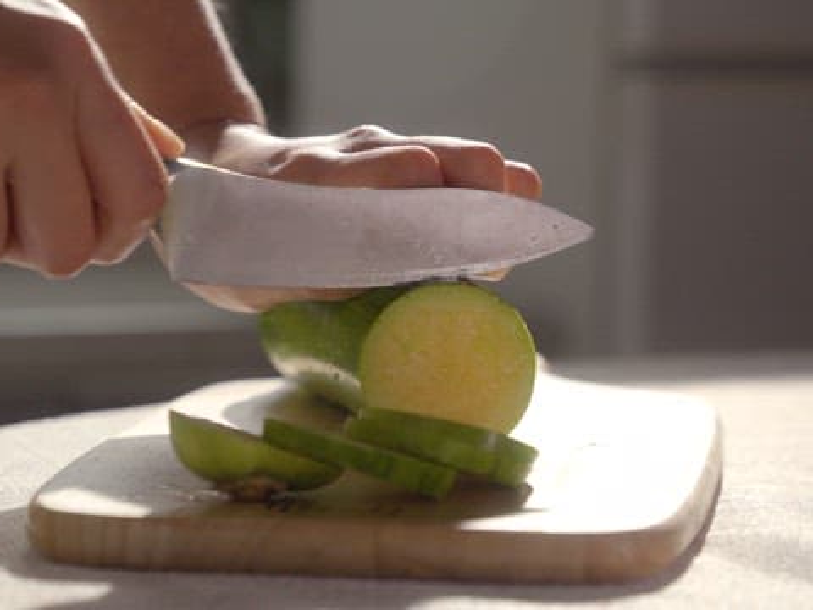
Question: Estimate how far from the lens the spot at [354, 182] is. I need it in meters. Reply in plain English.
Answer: The distance from the camera to the spot at [354, 182] is 1.27 m.

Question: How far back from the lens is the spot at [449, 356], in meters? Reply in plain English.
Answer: By my estimate, the spot at [449, 356] is 1.26 m from the camera.

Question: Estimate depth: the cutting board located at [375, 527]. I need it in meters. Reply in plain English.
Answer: The distance from the camera to the cutting board located at [375, 527] is 1.14 m.

